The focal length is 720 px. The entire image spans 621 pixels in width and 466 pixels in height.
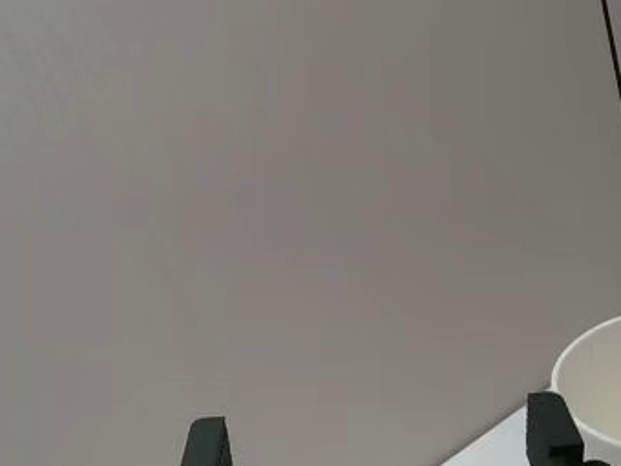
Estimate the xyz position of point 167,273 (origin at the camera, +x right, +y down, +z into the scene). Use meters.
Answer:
(-0.063, 0.017, 0.322)

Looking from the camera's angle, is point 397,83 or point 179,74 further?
point 397,83

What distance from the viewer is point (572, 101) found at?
0.42 metres

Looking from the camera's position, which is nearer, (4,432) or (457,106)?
(4,432)

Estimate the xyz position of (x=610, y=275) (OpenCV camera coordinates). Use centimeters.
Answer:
(19.4, 2.7, 45.7)

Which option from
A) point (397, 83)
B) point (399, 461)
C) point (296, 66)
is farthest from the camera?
point (399, 461)

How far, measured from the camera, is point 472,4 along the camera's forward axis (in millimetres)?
377

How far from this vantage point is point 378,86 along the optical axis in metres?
0.36

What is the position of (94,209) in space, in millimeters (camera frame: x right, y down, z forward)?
(-89, -10, 303)

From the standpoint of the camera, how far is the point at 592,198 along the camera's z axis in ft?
1.44

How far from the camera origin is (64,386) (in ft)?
1.01

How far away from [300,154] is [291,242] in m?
0.04

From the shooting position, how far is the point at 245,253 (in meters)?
0.34

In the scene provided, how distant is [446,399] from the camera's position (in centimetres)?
40.8

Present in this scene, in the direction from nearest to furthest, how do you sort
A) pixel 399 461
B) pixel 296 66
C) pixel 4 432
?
pixel 4 432, pixel 296 66, pixel 399 461

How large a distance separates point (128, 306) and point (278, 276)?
2.80 inches

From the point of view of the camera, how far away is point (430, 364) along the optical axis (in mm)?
399

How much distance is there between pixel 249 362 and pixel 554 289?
200mm

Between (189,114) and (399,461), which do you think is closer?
(189,114)

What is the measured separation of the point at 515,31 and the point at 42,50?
24.9cm

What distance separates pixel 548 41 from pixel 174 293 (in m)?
0.26

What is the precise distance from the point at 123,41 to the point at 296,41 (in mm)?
80

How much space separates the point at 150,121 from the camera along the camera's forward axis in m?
0.31
